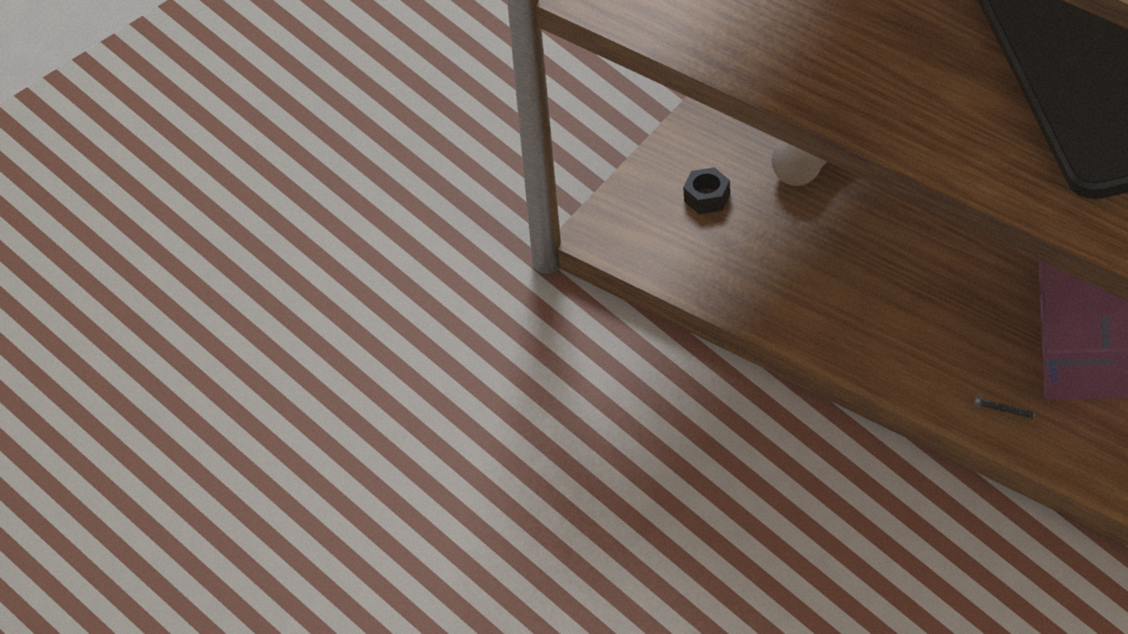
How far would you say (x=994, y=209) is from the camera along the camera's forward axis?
1.807 metres

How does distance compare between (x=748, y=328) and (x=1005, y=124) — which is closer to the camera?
(x=1005, y=124)

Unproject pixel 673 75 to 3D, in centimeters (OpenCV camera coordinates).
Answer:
(4.0, -8.8, 186.6)

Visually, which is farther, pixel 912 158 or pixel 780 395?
pixel 780 395

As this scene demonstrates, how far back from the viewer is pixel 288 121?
2.061 m

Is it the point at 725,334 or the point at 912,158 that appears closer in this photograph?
the point at 912,158

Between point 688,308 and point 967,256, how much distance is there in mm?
110

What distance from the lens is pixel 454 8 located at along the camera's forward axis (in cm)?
210.0

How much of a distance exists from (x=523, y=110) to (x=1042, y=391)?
0.222 meters

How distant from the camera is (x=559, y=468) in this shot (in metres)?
1.928

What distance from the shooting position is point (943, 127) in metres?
1.836

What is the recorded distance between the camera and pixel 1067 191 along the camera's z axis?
5.940 ft

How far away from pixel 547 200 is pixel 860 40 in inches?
6.30

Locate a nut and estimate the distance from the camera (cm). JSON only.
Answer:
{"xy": [703, 182], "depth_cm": 200.2}

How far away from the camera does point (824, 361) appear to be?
1.939 metres

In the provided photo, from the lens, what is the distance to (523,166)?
195.5cm

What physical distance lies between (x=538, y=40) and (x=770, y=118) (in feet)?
0.348

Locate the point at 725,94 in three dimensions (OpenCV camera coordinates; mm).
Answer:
(58, -80, 1855)
